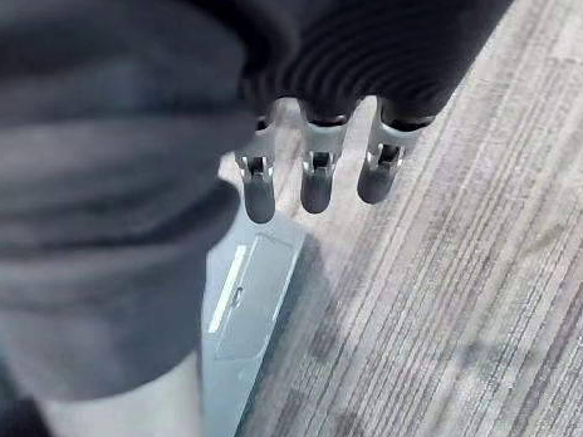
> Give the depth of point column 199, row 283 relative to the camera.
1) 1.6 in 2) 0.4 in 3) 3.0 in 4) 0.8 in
3) 3.0 in
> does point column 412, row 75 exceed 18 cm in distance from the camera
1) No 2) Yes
1) No
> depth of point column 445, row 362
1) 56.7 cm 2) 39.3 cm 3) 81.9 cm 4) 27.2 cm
2) 39.3 cm
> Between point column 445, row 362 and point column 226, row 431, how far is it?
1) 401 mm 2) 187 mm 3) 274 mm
3) 274 mm
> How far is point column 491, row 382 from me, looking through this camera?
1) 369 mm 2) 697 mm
1) 369 mm
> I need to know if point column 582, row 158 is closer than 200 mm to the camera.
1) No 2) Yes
1) No
